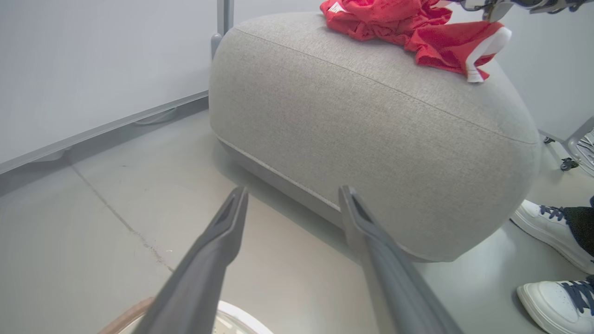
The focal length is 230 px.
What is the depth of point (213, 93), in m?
0.435
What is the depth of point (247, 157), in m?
0.468
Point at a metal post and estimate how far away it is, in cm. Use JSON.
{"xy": [225, 14], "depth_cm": 63.4}
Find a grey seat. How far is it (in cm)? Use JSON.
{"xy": [371, 130], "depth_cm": 30.0}
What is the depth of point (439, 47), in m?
0.319
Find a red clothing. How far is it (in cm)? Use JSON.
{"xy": [399, 23], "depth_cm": 32.6}
